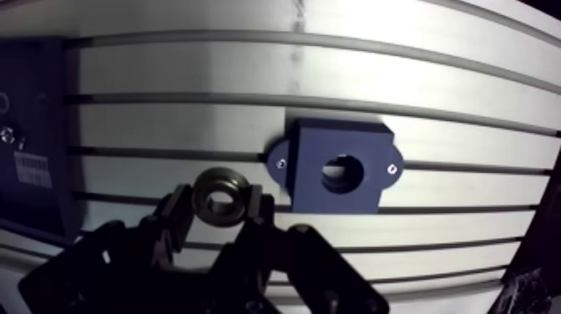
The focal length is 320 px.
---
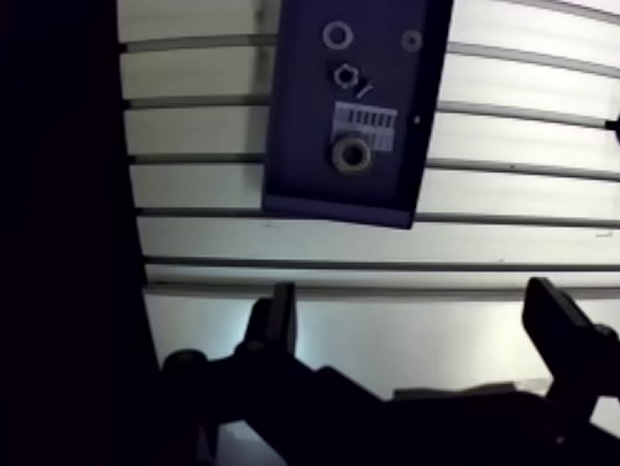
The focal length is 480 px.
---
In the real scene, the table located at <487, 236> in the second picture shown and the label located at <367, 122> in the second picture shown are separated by 6.2 in, point to point.
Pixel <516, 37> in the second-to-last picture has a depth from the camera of 8.7 in.
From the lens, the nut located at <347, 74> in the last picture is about 14.0 in away.
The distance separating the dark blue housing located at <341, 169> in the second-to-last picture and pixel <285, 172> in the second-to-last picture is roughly 1.9 in.
